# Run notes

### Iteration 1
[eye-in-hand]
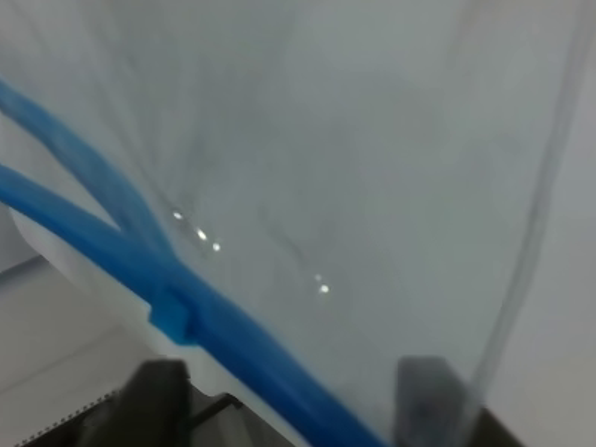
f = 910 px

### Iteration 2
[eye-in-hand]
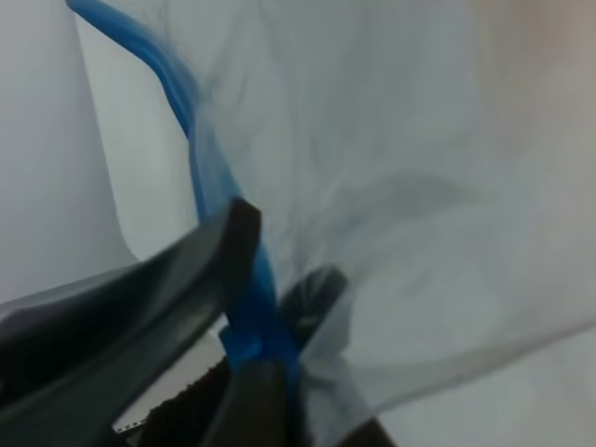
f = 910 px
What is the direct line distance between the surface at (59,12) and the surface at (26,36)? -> around 3.4cm
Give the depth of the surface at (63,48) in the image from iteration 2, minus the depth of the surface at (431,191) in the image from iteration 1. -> 51.7cm
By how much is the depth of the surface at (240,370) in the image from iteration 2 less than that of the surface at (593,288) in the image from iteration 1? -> 11.3cm
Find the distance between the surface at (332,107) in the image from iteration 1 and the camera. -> around 27.6cm
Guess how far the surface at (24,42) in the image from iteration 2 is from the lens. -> around 75.6cm
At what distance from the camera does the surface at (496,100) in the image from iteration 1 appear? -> around 22.0cm
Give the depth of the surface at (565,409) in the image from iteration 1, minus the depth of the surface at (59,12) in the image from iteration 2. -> -50.1cm
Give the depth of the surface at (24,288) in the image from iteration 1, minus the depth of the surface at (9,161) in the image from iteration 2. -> 52.3cm
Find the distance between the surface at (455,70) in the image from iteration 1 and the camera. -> around 22.7cm
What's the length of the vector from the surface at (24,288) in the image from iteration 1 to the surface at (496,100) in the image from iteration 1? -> around 119.9cm
